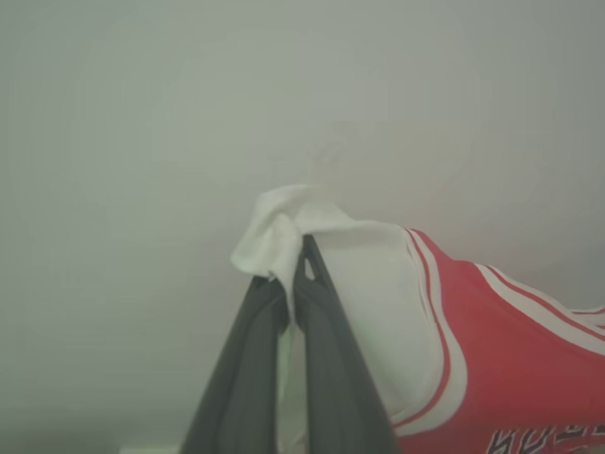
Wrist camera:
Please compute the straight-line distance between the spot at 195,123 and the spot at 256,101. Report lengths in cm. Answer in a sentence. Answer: The distance separating the spot at 195,123 and the spot at 256,101 is roughly 5.4 cm.
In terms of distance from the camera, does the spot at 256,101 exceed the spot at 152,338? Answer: Nope.
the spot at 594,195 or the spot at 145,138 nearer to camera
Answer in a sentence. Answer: Of the spot at 145,138 and the spot at 594,195, the one nearer the lens is the spot at 145,138.
